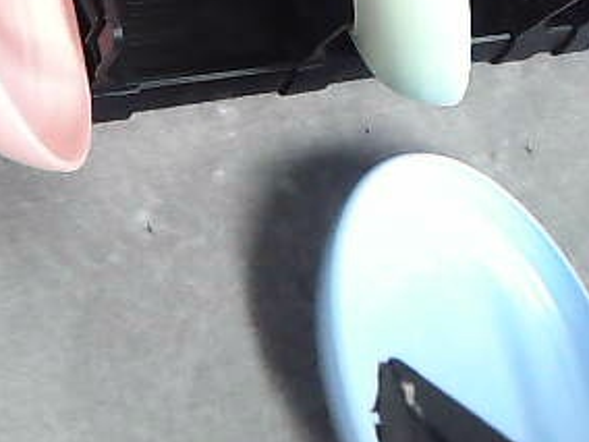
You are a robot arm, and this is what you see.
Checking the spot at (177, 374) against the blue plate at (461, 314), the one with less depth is the spot at (177, 374).
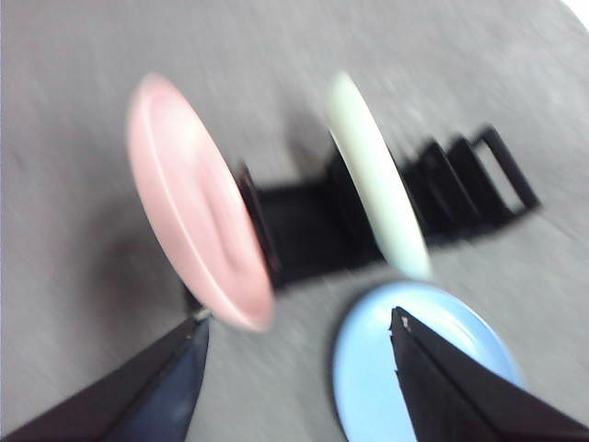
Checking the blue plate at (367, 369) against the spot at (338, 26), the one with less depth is the blue plate at (367, 369).
